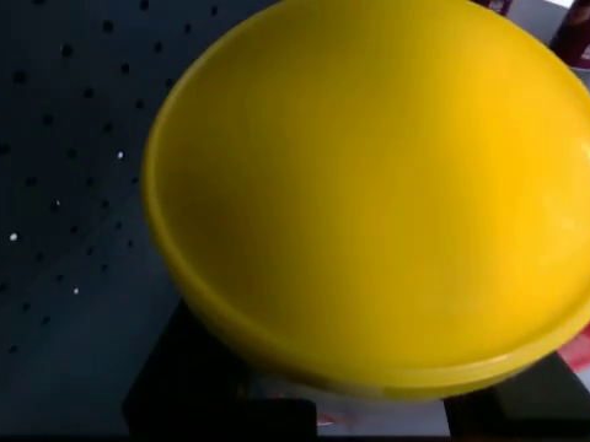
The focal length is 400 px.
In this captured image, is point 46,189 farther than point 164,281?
No

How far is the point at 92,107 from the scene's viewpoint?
0.249m

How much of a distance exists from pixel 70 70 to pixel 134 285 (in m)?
0.162

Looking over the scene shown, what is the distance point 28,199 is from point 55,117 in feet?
0.169

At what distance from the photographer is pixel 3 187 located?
228 mm

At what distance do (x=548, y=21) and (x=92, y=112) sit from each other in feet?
1.678

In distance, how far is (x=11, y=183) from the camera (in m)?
0.231

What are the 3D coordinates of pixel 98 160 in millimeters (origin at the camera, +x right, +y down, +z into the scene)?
(-128, -40, 268)

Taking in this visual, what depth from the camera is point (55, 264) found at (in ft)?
0.896

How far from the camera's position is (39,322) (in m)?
0.284

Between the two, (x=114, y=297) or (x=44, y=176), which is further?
(x=114, y=297)

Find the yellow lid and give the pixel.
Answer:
(391, 195)

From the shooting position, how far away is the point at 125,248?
31.9 cm

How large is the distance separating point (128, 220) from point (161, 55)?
121mm

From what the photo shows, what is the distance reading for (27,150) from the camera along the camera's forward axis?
229 millimetres

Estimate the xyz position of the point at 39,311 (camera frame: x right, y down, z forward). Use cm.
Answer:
(-17.4, 6.2, 28.0)

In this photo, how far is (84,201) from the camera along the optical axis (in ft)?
0.891

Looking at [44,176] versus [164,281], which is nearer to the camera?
[44,176]
